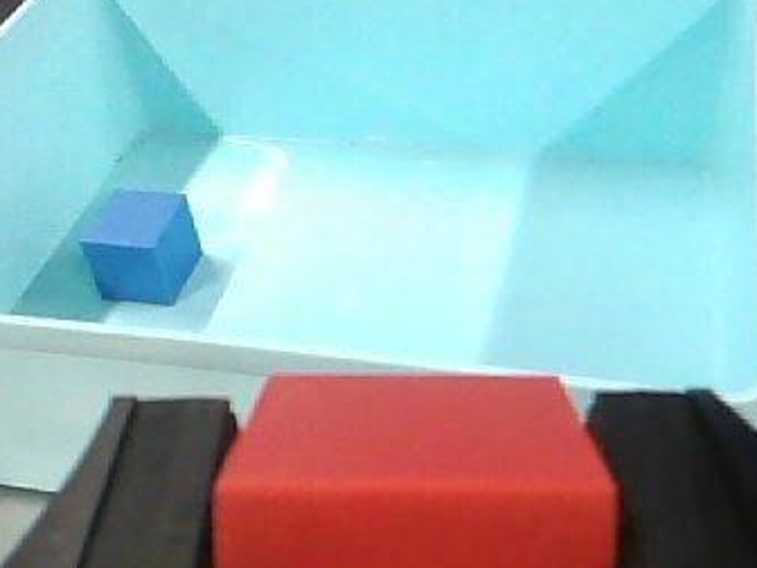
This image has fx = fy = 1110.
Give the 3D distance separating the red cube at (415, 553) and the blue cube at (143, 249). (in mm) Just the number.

384

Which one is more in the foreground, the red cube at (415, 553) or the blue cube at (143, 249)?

red cube

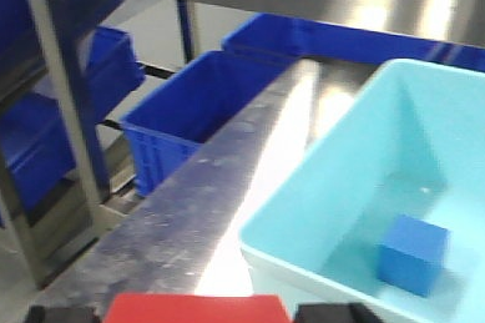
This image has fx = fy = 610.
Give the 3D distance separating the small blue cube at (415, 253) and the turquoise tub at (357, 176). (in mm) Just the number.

84

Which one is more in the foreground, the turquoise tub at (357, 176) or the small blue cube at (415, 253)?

small blue cube

